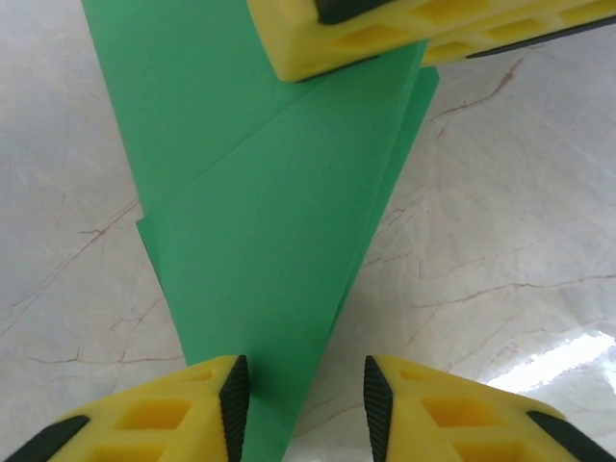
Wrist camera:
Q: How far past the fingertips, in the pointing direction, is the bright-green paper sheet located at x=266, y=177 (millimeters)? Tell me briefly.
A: About 23 mm, forward only.
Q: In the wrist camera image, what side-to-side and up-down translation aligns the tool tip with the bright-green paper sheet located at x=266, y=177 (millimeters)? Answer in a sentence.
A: Shift 10 mm to the left and 43 mm up.
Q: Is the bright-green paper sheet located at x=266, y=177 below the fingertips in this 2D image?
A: No.
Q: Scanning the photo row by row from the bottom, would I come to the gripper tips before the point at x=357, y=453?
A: No.
